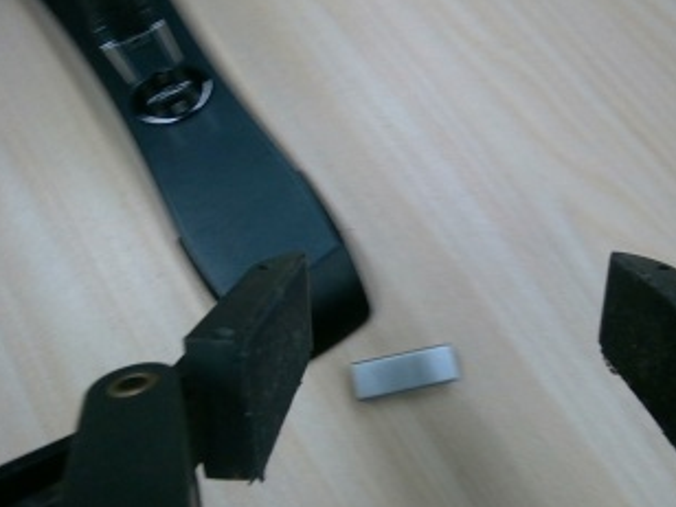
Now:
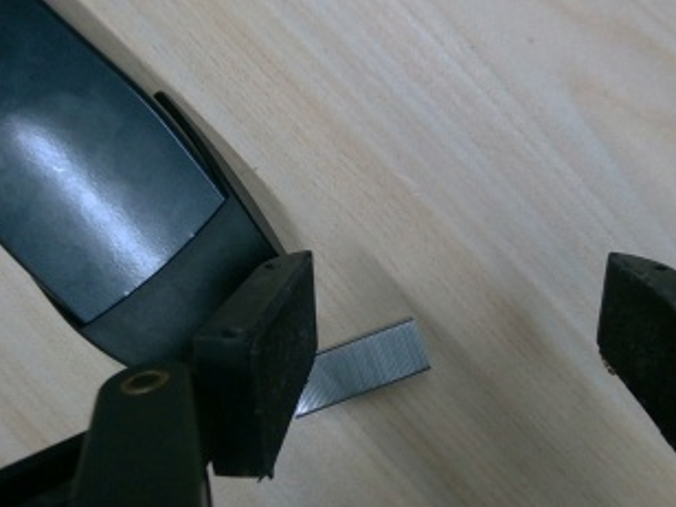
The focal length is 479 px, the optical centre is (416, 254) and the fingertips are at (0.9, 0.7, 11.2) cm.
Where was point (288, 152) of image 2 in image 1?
[376, 222]
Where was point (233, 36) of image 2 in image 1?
[353, 143]
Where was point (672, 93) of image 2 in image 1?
[631, 224]
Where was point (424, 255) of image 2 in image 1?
[458, 306]
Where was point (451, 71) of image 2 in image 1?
[490, 188]
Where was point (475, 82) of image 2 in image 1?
[505, 197]
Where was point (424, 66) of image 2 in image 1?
[473, 183]
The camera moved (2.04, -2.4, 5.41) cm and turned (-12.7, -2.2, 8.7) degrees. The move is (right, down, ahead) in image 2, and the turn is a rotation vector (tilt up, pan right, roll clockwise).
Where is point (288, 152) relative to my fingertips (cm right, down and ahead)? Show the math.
In image 1: (376, 222)
Lens distortion: small
With the camera's turn undone = (376, 222) rotated by (12.7, 2.2, -8.7) degrees = (380, 118)
Disparity in x = 380 − 288 = 92 px
Pixels from centre = 380 − 416 = -36 px
Depth = (focal length × move right − pixels from centre × move ahead) ÷ disparity = (479 × 2.04 − (-36) × 5.41) ÷ 92 = (977.16 − (-194.76)) ÷ 92 = 1171.92 ÷ 92 = 12.7 cm
Right of the camera = (x − centre x) × depth ÷ focal length = (288 − 416) × 12.7 ÷ 479 = -3.4 cm
Down from the camera = (y − centre y) × depth ÷ focal length = (152 − 254) × 12.7 ÷ 479 = -2.7 cm
From the fingertips = (right, down, depth) − fingertips = (-3.4, -2.7, 12.7) − (0.9, 0.7, 11.2) = (-4.3, -3.4, 1.5) cm
Between the fingers? no
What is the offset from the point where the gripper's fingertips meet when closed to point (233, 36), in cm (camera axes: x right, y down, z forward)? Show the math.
In image 1: (353, 143)
Lens distortion: small
With the camera's turn undone = (353, 143) rotated by (12.7, 2.2, -8.7) degrees = (342, 35)
Disparity in x = 342 − 233 = 109 px
Pixels from centre = 342 − 416 = -74 px
Depth = (focal length × move right − pixels from centre × move ahead) ÷ disparity = (479 × 2.04 − (-74) × 5.41) ÷ 109 = (977.16 − (-400.34)) ÷ 109 = 1377.5 ÷ 109 = 12.6 cm
Right of the camera = (x − centre x) × depth ÷ focal length = (233 − 416) × 12.6 ÷ 479 = -4.8 cm
Down from the camera = (y − centre y) × depth ÷ focal length = (36 − 254) × 12.6 ÷ 479 = -5.7 cm
From the fingertips = (right, down, depth) − fingertips = (-4.8, -5.7, 12.6) − (0.9, 0.7, 11.2) = (-5.7, -6.4, 1.4) cm
Between the fingers? no
